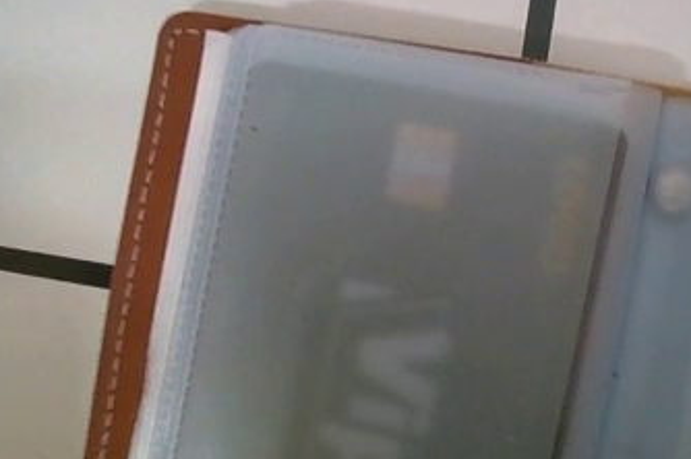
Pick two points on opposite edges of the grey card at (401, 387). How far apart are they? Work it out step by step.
Actual size ~ 5.6 cm
Edge pixels: (179, 341), (562, 421)
Size in the image = sqrt((562 - 179)**2 + (421 - 341)**2) = 391 px
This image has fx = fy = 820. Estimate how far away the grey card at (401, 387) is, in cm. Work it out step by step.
Distance from the camera = focal length * actual size / size in the image = 820 * 5.6 / 391 = 11.7 cm
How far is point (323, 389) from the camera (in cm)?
11.4
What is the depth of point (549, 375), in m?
0.109
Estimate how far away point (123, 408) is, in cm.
12.7
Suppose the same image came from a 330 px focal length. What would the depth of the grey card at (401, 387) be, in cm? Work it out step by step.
Distance from the camera = focal length * actual size / size in the image = 330 * 5.6 / 391 = 4.7 cm
